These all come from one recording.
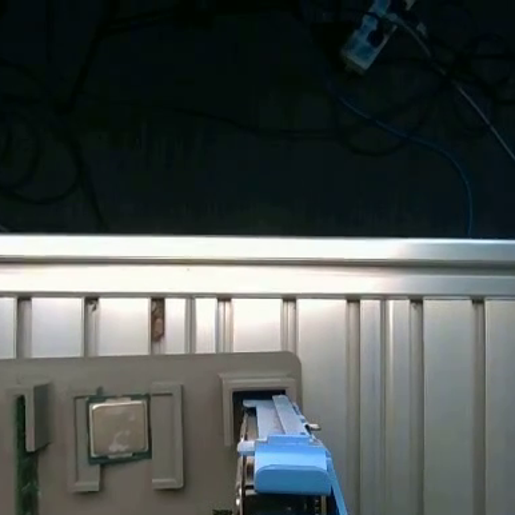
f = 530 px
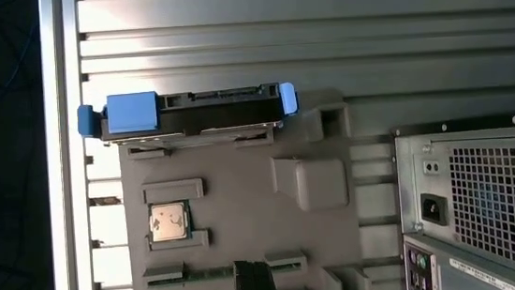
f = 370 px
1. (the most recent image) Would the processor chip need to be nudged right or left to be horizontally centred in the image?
right
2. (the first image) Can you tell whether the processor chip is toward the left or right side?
left
